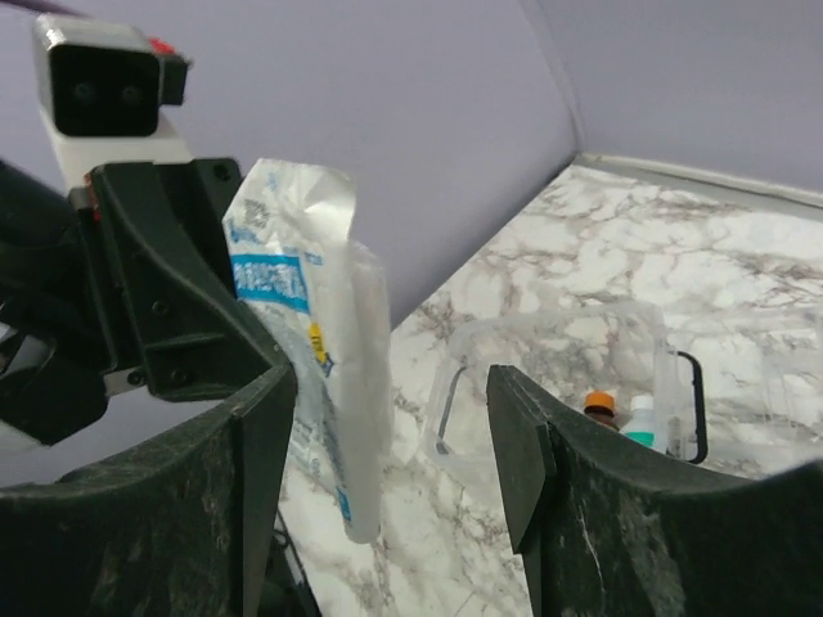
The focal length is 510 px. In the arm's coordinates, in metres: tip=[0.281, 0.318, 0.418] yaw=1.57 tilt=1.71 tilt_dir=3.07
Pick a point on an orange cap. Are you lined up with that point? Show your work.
Orange cap: at (596, 399)
Spot straight below the gripper: (390, 372)
Gap right in the picture: about 0.033 m
Gap up in the picture: about 0.224 m, after correcting for the viewing angle (in raw pixels, the point is below the landing spot)
Picture right, in the arm's axes = (cos(yaw), sin(yaw)) = (cos(1.57), sin(1.57)) = (0.001, 1.000)
Picture up, in the arm's axes = (-sin(yaw), cos(yaw)) = (-1.000, 0.001)
Move = gap right * picture right + gap up * picture up = 0.033 * (0.001, 1.000) + 0.224 * (-1.000, 0.001) = (-0.224, 0.033) m
Target = tip + move = (0.281, 0.318) + (-0.224, 0.033) = (0.057, 0.351) m
Length of the move = sqrt((-0.224)^2 + 0.033^2) = 0.226 m
Lined up (within 0.02 m)? 0.226 >= 0.02, so no
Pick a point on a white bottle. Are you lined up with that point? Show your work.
White bottle: at (644, 423)
Spot straight below the gripper: (390, 372)
Gap right in the picture: about 0.068 m
Gap up in the picture: about 0.180 m, after correcting for the viewing angle (in raw pixels, the point is below the landing spot)
Picture right, in the arm's axes = (cos(yaw), sin(yaw)) = (cos(1.57), sin(1.57)) = (0.001, 1.000)
Picture up, in the arm's axes = (-sin(yaw), cos(yaw)) = (-1.000, 0.001)
Move = gap right * picture right + gap up * picture up = 0.068 * (0.001, 1.000) + 0.180 * (-1.000, 0.001) = (-0.180, 0.068) m
Target = tip + move = (0.281, 0.318) + (-0.180, 0.068) = (0.101, 0.386) m
Length of the move = sqrt((-0.180)^2 + 0.068^2) = 0.192 m
Lined up (within 0.02 m)? 0.192 >= 0.02, so no
